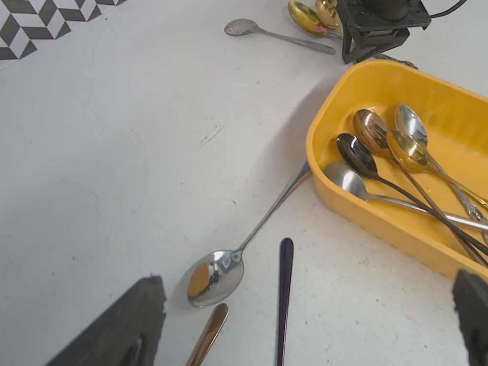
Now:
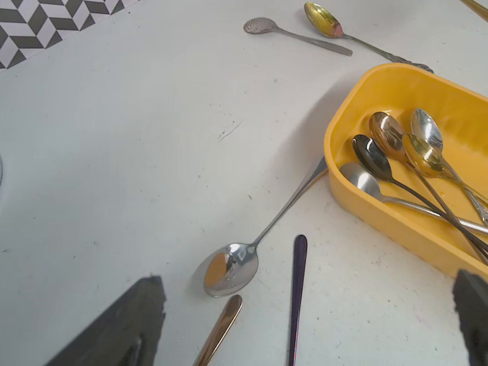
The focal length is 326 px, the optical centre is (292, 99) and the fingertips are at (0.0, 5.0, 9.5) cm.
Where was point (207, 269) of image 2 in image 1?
[191, 279]
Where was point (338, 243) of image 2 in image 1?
[324, 244]
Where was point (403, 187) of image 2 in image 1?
[388, 184]
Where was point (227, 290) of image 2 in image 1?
[212, 299]
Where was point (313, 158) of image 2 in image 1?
[298, 159]
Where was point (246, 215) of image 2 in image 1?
[231, 221]
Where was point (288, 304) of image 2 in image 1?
[275, 309]
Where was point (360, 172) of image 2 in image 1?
[345, 171]
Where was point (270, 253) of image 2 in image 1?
[256, 258]
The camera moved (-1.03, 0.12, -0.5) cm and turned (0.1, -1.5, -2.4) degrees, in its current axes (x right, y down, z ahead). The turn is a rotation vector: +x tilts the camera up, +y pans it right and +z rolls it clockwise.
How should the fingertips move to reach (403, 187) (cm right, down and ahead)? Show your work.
Match in image 1: (388, 184)
Lens distortion: small
Corrected for the turn = (388, 184) rotated by (-0.1, 1.5, 2.4) degrees = (394, 189)
Parallax in x = 394 − 403 = -9 px, too small to triangulate
Estimated depth ≈ 33.1 cm
Right of the camera ≈ 11.1 cm
Down from the camera ≈ 8.3 cm
From the fingertips = (right, down, depth) − fingertips = (11.1, 8.3, 33.1) − (0.0, 5.0, 9.5) = (11.1, 3.3, 23.6) cm
Between the fingers? no
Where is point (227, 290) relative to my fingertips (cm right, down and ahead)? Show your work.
Match in image 1: (212, 299)
Lens distortion: small
Corrected for the turn = (212, 299) rotated by (-0.1, 1.5, 2.4) degrees = (213, 295)
Parallax in x = 213 − 227 = -14 px
Pixels from centre = 213 − 292 = -79 px
Depth = (focal length × move right − pixels from centre × move ahead) / parallax = (326 × (-1.03) − (-79) × (-0.5)) / (-14) = (-335.78 − 39.5) / (-14) = -375.28 / (-14) = 26.8 cm
Right of the camera ≈ -5.5 cm
Down from the camera ≈ 14.7 cm
From the fingertips = (right, down, depth) − fingertips = (-5.5, 14.7, 26.8) − (0.0, 5.0, 9.5) = (-5.5, 9.7, 17.3) cm
Between the fingers? no
